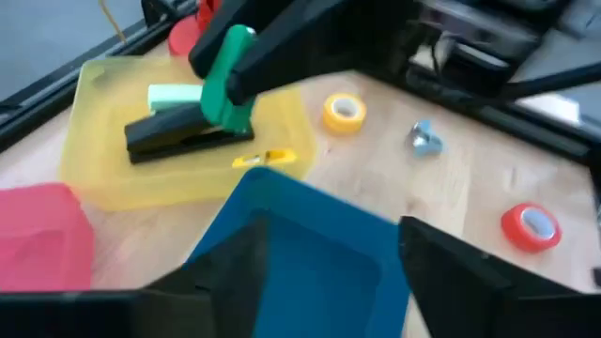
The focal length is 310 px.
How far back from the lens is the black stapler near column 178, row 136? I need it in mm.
359 millimeters
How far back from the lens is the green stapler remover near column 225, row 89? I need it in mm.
118 millimeters
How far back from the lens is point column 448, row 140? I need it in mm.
482 millimeters
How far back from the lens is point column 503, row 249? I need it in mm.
382 millimeters
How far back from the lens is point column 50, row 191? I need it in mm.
269 millimeters
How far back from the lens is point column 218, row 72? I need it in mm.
121 millimeters
